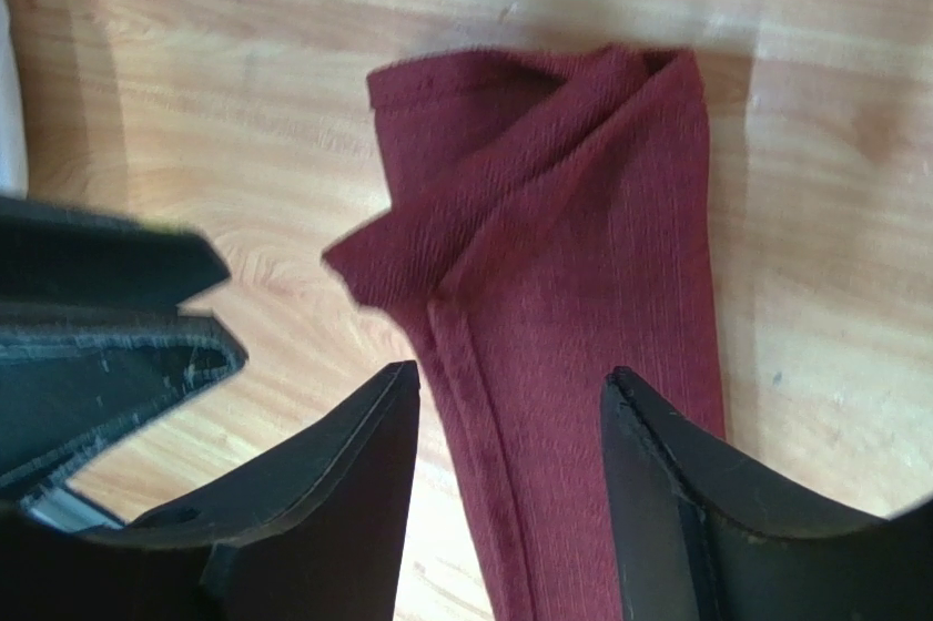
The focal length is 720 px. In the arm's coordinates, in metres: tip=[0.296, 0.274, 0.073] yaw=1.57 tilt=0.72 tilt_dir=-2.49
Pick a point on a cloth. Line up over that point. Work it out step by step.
Cloth: at (529, 262)
Where the gripper would land: (591, 314)
Gap right in the image ≈ -0.016 m
Gap up in the image ≈ 0.013 m
Image right, in the arm's axes = (cos(yaw), sin(yaw)) = (cos(1.57), sin(1.57)) = (0.001, 1.000)
Image up, in the arm's axes = (-sin(yaw), cos(yaw)) = (-1.000, 0.001)
Move = gap right × image right + gap up × image up = -0.016 × (0.001, 1.000) + 0.013 × (-1.000, 0.001) = (-0.013, -0.016) m
Goal = tip + move = (0.296, 0.274) + (-0.013, -0.016) = (0.283, 0.258) m
Length of the move = √((-0.013)² + (-0.016)²) = 0.021 m
Lined up before the move (within 0.02 m)? 0.021 ≥ 0.02, so no
